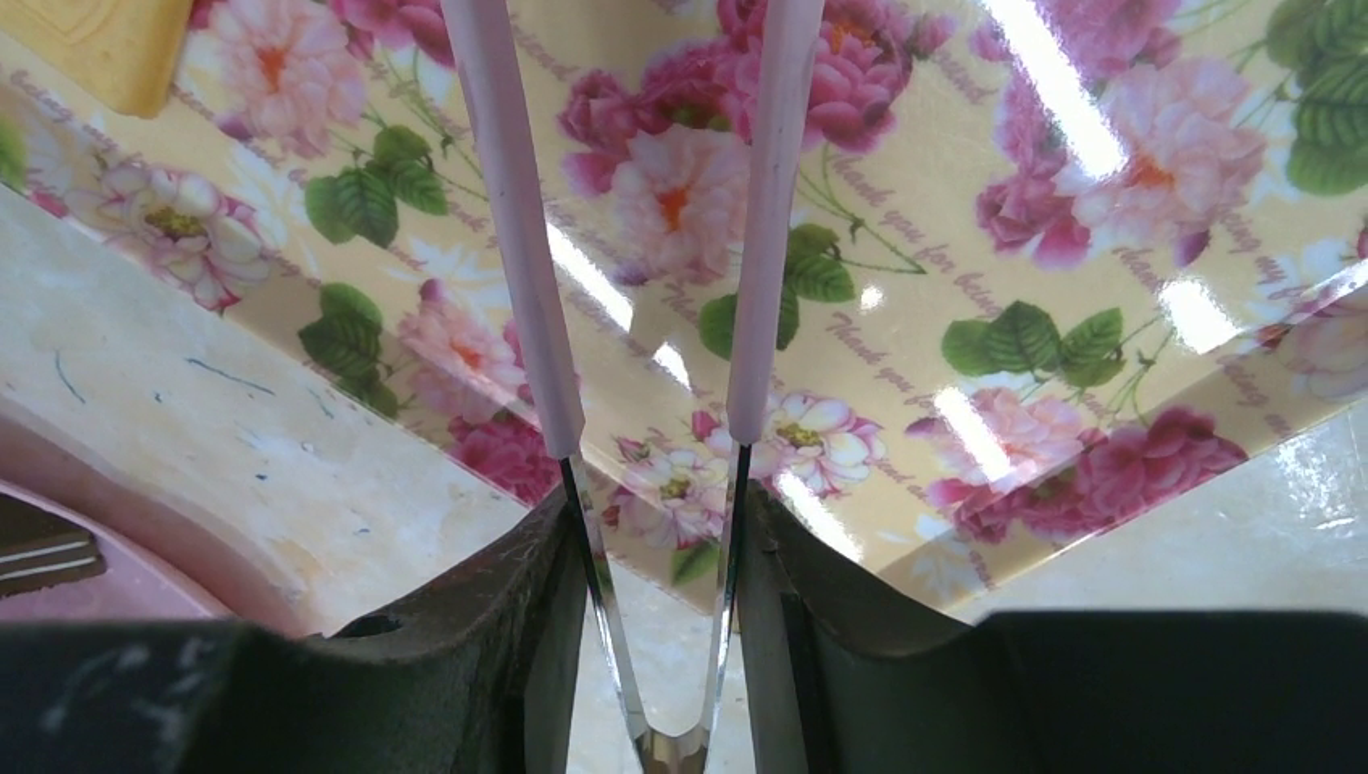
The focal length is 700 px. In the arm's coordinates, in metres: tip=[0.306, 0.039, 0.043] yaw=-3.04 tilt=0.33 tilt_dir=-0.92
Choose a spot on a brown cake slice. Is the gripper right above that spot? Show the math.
Brown cake slice: pixel (49, 552)
Spot straight below the gripper: (685, 422)
Error right in the picture ≈ -0.215 m
Error up in the picture ≈ -0.076 m
Picture right, in the arm's axes = (cos(yaw), sin(yaw)) = (cos(-3.04), sin(-3.04)) = (-0.995, -0.101)
Picture up, in the arm's axes = (-sin(yaw), cos(yaw)) = (0.101, -0.995)
Move = error right · picture right + error up · picture up = -0.215 · (-0.995, -0.101) + (-0.076) · (0.101, -0.995) = (0.206, 0.097) m
Target = tip + move = (0.306, 0.039) + (0.206, 0.097) = (0.512, 0.136) m
Distance to move = √(0.206² + 0.097²) = 0.228 m
Lined up (within 0.02 m)? 0.228 ≥ 0.02, so no
